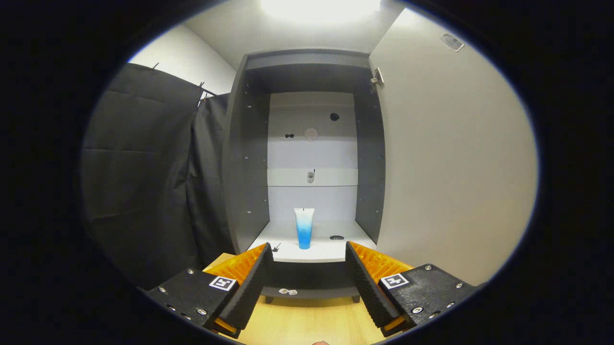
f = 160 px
**Is it the case that the shelf board at pixel (336, 177) lies farther from the camera than the grey cabinet at pixel (249, 158)? True or false?**
True.

**Which has the larger distance to the camera, the spot at pixel (217, 273) or the spot at pixel (213, 157)?**
The spot at pixel (213, 157) is deeper.

**Is the spot at pixel (328, 228) further away from the camera than the white-to-blue tube at pixel (304, 228)? True or false?**
True.

**Range to the spot at pixel (192, 169)?**
Around 0.813 m.

**How much distance separates the camera from the spot at pixel (317, 130)?**
Estimated at 0.567 m.

**How far does the spot at pixel (309, 294) lie from the point of view of this shot?**
I'd say 0.344 m.

